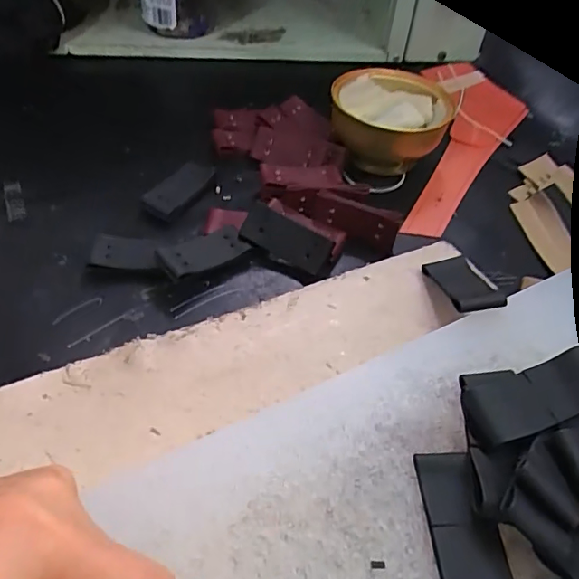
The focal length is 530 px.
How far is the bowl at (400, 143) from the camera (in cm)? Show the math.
Edge pixels: (330, 117), (453, 117)
Real size ≈ 10.7 cm
Size in pixels = 453 - 330 = 123 px
Distance = focal length × real size / size in pixels = 530 × 10.7 / 123 = 46.1 cm
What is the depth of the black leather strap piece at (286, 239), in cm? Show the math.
Edge pixels: (244, 219), (330, 267)
Real size ≈ 6.9 cm
Size in pixels = √((330 - 244)² + (267 - 219)²) = 98 px
Distance = focal length × real size / size in pixels = 530 × 6.9 / 98 = 37.3 cm
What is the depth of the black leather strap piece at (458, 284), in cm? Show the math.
Edge pixels: (422, 266), (506, 304)
Real size ≈ 5.6 cm
Size in pixels = √((506 - 422)² + (304 - 266)²) = 92 px
Distance = focal length × real size / size in pixels = 530 × 5.6 / 92 = 32.3 cm
